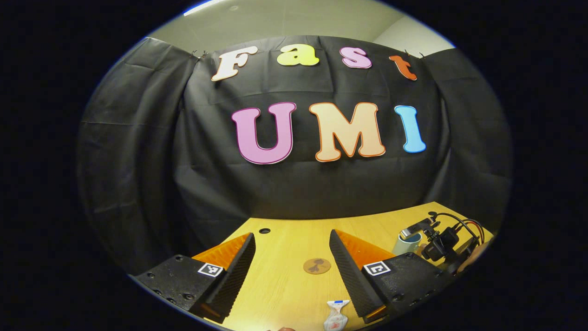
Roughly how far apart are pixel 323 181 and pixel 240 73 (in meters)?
0.808

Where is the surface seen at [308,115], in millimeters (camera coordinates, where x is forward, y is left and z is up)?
(637, -64, 254)

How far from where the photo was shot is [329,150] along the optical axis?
2.117 ft

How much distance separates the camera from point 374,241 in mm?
426

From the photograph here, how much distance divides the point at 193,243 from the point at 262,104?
3.261ft

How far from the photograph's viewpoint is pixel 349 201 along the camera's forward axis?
66.8cm

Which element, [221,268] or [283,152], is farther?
[283,152]

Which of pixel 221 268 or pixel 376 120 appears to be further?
pixel 376 120

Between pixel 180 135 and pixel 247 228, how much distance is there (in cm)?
66.9

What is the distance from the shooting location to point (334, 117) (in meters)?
0.626

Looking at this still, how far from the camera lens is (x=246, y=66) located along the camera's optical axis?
25.65 inches

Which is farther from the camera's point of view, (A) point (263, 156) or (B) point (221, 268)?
(A) point (263, 156)

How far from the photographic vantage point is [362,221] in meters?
0.599

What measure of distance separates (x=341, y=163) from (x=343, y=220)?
1.020 feet

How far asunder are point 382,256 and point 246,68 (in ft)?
3.215

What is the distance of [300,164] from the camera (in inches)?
25.93

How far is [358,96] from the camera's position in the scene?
0.618 meters

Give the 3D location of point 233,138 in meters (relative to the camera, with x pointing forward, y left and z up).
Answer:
(0.666, 0.290, 0.147)

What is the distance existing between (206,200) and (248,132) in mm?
449

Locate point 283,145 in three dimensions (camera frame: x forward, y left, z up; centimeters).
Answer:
(65.4, 4.9, 10.0)

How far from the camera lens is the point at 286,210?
2.283 feet
